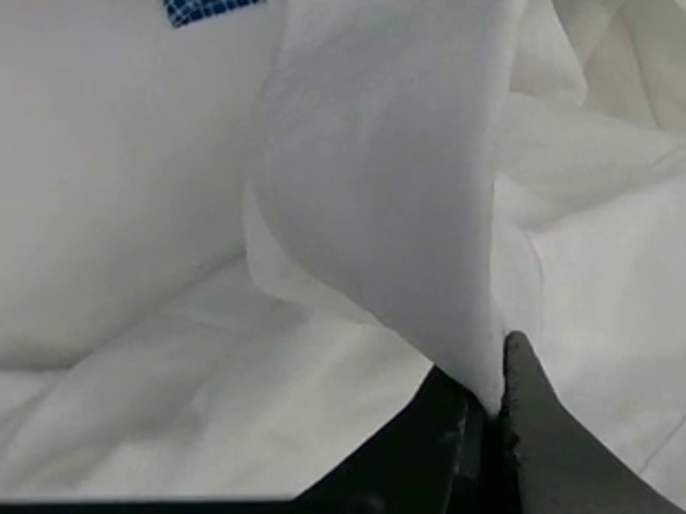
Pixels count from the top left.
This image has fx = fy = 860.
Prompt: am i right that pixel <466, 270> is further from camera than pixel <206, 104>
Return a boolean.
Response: false

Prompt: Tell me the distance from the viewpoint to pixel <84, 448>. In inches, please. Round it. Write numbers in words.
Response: eleven inches

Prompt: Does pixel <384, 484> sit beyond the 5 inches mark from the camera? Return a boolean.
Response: false

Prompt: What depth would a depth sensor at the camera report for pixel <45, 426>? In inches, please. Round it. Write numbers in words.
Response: twelve inches

